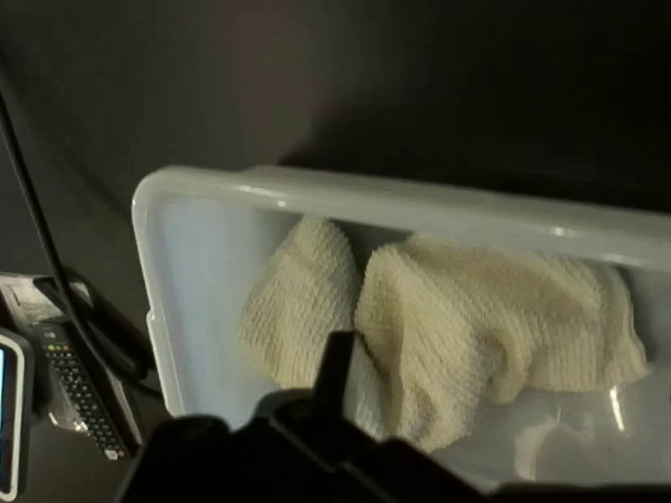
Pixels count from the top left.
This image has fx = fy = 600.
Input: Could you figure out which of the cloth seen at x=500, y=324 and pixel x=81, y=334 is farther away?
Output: Pixel x=81, y=334.
